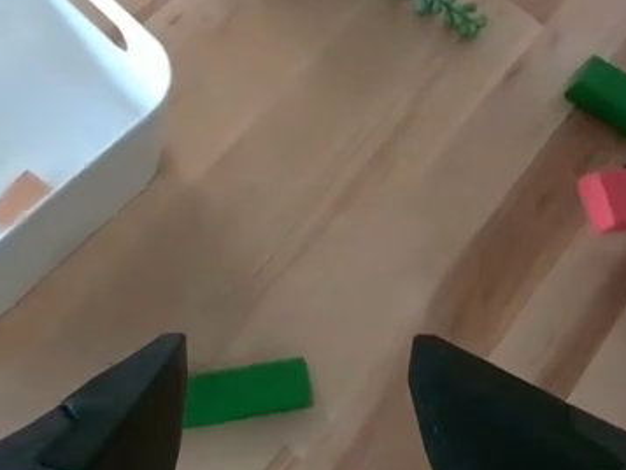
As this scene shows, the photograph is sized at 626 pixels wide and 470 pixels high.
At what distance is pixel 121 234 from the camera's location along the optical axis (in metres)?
0.287

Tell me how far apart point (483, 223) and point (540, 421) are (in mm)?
262

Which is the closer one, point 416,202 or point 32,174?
point 32,174

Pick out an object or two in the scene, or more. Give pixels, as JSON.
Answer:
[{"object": "tan block", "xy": [16, 202]}]

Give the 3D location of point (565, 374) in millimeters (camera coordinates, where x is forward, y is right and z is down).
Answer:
(307, 131, 73)

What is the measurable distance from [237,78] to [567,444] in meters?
0.290

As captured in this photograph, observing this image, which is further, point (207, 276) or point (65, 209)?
point (207, 276)

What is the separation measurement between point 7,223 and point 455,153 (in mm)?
240

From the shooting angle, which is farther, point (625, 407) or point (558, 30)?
point (558, 30)

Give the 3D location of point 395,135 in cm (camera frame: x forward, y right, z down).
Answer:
(33.2, 4.6, -5.6)

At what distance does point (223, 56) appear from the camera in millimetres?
328

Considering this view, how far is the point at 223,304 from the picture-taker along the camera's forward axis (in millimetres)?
286

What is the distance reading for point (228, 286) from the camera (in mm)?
289

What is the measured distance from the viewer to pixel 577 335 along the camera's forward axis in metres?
0.315

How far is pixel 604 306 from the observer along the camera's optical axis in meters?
0.323

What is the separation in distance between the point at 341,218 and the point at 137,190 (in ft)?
0.355

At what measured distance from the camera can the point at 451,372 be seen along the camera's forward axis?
9.1cm

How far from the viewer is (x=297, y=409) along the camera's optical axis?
26.7 centimetres
